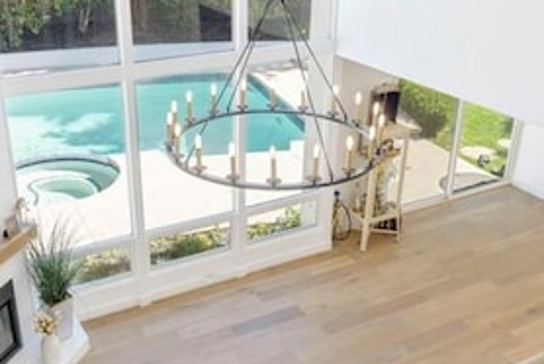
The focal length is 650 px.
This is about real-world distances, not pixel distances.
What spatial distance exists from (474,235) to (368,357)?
8.64 ft

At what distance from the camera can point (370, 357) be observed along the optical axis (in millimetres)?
5682

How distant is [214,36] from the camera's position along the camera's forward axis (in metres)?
5.79

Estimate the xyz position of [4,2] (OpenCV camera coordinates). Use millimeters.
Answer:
(-2013, -1347, 4728)

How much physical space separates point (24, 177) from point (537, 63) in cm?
414

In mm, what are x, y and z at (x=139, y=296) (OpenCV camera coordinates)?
(-1282, 1100, 6228)

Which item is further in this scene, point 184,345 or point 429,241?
point 429,241

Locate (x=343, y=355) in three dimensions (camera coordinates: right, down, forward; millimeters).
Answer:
(603, 1487, 5691)

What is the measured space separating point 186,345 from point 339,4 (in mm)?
3455

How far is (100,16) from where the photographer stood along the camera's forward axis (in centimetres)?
518

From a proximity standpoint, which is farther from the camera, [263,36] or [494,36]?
[263,36]

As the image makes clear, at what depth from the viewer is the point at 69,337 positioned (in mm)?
5520

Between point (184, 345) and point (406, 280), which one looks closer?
point (184, 345)

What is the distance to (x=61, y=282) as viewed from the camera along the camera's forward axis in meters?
5.25

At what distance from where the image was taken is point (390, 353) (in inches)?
226

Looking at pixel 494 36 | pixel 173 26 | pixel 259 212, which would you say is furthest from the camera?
pixel 259 212

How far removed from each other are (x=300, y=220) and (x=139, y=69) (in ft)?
8.62

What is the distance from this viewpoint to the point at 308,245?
7157 mm

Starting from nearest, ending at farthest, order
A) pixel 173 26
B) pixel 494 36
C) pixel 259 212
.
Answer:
pixel 494 36, pixel 173 26, pixel 259 212

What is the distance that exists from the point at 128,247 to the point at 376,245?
2.85 m

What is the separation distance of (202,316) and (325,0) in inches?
127

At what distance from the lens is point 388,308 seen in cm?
632

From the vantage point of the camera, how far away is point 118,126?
5581 mm
